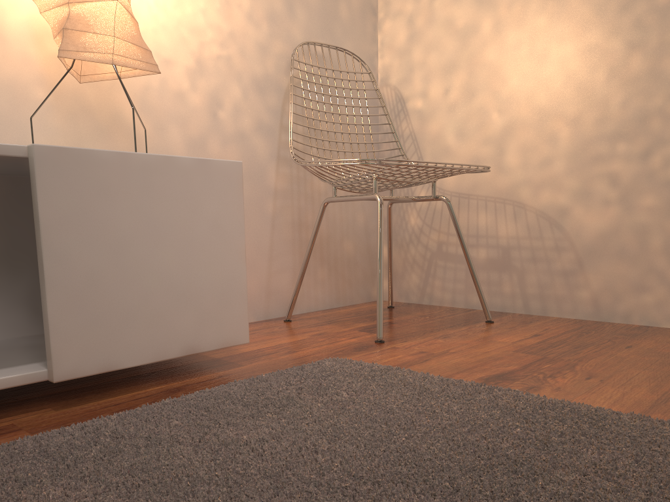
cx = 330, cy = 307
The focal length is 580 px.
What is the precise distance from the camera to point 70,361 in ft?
3.23

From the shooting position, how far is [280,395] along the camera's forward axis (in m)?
0.98

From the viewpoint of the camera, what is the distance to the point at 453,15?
197 cm

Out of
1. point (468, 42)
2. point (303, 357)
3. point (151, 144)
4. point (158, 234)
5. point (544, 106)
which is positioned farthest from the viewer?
point (468, 42)

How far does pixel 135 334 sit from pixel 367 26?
1608 millimetres

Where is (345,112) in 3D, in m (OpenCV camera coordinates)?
(0.05, -0.71, 2.09)

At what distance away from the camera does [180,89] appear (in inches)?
62.9

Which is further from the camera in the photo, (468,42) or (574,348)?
(468,42)

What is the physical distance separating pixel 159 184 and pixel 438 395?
25.1 inches

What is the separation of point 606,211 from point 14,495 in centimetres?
166

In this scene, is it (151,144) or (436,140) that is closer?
(151,144)

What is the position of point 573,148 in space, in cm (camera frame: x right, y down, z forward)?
(74, -48, 175)

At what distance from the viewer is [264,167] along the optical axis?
1838 mm

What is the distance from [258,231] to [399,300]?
2.26ft

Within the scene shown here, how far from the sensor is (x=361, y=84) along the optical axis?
214cm

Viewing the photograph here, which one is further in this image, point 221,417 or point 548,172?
point 548,172

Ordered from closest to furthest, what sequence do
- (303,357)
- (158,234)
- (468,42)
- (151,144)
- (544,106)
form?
(158,234) → (303,357) → (151,144) → (544,106) → (468,42)

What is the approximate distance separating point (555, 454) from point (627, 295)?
1169 millimetres

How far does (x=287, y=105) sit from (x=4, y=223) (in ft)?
3.22

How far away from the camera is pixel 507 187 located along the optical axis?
1.91 metres

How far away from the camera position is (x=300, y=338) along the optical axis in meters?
1.58

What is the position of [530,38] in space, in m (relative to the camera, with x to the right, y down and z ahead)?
(0.62, -0.84, 1.80)

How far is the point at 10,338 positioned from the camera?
1271 millimetres
